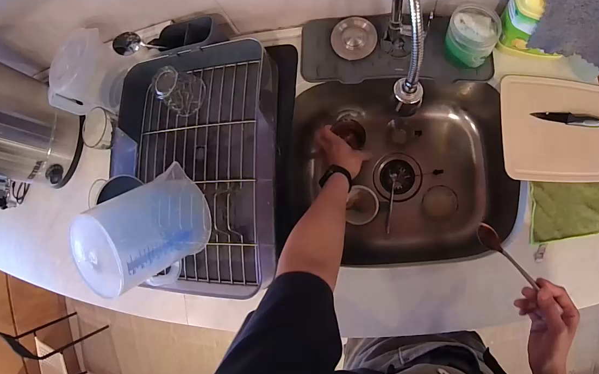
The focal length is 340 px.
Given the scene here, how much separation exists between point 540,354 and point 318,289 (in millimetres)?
318

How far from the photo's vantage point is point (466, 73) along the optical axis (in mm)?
535

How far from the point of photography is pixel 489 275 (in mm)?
521

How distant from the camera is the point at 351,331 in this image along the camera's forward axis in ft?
1.804

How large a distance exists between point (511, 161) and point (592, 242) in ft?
0.800

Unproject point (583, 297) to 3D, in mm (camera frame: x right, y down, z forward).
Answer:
(525, 230, 444)

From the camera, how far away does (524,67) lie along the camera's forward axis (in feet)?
1.671

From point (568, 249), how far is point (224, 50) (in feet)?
2.534

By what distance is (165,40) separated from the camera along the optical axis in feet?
1.846

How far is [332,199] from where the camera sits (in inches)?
21.47

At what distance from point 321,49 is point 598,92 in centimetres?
58.2

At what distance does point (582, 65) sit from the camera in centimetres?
48.1

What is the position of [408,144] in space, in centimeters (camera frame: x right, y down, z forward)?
(26.3, -10.3, 78.1)

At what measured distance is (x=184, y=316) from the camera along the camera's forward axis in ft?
2.099

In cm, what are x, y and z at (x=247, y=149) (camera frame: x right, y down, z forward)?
(-9.4, -6.5, 59.0)

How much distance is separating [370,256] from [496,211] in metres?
0.352

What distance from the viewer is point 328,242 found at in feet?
1.559
